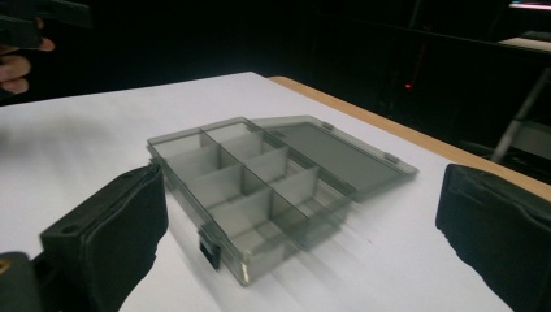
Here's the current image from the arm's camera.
* **the surface at (482,243) depth value (centimeters):** 7.2
* **foreground pick, the surface at (170,215) vs the surface at (33,131):** surface at (170,215)
* **the surface at (355,63) vs the surface at (400,112) closest:** surface at (355,63)
* **which farther the surface at (91,160) vs the surface at (415,232):** surface at (91,160)
